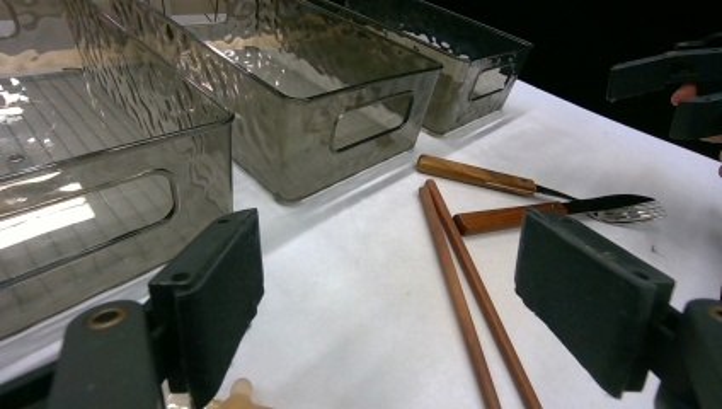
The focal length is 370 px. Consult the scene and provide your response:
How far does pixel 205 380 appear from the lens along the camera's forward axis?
0.07 metres

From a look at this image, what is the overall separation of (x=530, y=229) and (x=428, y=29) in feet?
1.51

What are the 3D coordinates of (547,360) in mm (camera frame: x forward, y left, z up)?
(194, -99, -82)

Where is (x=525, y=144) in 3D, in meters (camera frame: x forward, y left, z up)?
(0.391, -0.174, 0.065)

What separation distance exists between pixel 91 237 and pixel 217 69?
132 millimetres

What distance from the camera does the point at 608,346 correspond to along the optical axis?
2.80 inches

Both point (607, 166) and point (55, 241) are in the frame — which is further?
point (607, 166)

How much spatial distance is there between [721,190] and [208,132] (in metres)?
0.51

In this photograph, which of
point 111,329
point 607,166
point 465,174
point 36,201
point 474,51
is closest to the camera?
point 111,329

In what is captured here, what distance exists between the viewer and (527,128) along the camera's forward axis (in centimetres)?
42.2

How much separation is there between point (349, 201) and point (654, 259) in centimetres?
23.6

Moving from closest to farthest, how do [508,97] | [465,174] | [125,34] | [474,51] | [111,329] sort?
[111,329] < [125,34] < [465,174] < [474,51] < [508,97]

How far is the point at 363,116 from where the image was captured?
35.5 cm

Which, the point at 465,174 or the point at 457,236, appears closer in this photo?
the point at 457,236

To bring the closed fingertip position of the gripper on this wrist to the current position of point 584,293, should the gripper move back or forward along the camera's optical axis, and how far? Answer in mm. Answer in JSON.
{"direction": "back", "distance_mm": 38}

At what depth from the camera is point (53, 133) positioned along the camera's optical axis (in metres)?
0.26

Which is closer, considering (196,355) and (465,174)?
(196,355)

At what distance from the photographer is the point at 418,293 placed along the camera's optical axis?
0.21 meters

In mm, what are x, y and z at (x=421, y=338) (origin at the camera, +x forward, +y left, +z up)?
(191, -31, -69)

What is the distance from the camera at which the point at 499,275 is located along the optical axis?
0.24 meters

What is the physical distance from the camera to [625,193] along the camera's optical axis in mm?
345

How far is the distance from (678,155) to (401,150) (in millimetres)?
364

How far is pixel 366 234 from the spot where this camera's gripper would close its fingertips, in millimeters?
130

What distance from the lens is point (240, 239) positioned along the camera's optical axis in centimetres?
8.3

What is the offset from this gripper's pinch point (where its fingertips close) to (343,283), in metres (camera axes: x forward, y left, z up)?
(0.095, 0.020, -0.037)

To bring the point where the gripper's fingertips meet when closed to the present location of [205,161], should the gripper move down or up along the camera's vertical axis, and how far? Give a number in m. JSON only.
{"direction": "up", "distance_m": 0.028}

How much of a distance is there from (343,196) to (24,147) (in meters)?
0.21
